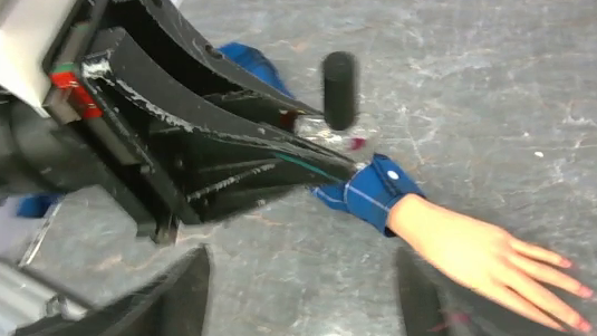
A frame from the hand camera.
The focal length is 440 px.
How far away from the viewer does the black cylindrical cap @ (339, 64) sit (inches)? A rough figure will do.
Looks like 7 in.
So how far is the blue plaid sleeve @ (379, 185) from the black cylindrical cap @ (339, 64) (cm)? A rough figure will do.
About 29 cm, straight-line.
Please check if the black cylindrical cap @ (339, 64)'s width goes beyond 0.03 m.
No
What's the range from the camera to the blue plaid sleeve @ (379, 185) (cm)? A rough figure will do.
It's 45 cm away.
